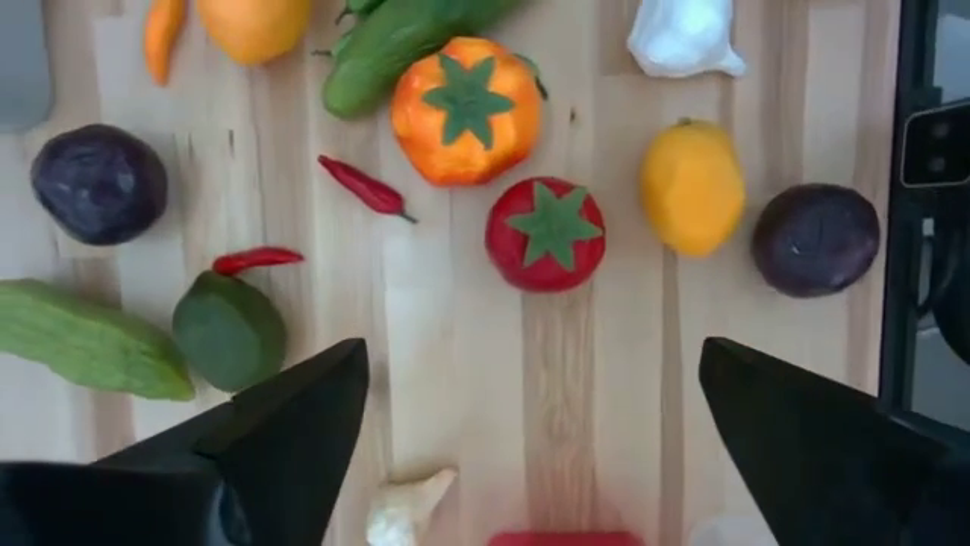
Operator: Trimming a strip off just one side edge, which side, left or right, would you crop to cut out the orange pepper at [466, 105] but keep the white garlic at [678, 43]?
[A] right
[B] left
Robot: B
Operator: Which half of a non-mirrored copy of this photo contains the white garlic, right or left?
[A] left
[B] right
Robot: B
